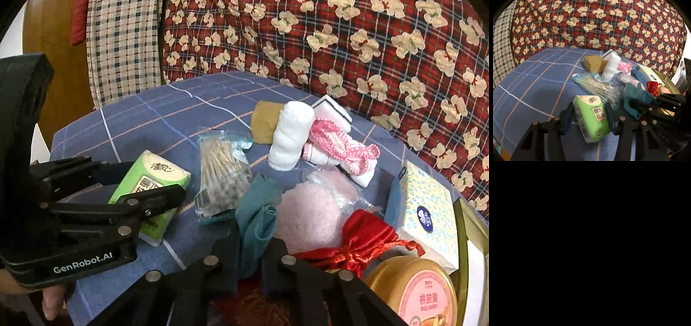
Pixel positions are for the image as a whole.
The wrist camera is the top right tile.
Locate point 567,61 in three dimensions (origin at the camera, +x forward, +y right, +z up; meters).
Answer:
(0.282, -0.091, 0.094)

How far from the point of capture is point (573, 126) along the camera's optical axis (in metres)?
0.109

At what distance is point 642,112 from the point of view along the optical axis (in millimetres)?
99

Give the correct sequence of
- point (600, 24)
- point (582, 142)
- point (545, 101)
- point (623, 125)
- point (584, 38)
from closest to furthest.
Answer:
point (623, 125) < point (582, 142) < point (545, 101) < point (600, 24) < point (584, 38)

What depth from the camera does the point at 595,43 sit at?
42.6 cm

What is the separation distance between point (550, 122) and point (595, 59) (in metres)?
0.210

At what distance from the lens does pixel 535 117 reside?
103mm

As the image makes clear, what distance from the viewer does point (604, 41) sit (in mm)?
409

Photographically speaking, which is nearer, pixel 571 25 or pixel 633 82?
pixel 633 82

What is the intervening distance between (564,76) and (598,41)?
1.136 ft

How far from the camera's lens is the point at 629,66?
248 millimetres

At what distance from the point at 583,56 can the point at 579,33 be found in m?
0.186

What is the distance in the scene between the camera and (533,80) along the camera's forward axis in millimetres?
169

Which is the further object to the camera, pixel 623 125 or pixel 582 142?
pixel 582 142

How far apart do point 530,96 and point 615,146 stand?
194mm

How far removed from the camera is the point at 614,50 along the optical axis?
17.66 inches

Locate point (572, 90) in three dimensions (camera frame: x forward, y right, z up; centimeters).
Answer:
(16.8, -3.9, -1.4)

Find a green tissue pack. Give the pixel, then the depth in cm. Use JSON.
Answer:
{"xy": [592, 117], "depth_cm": 9.0}
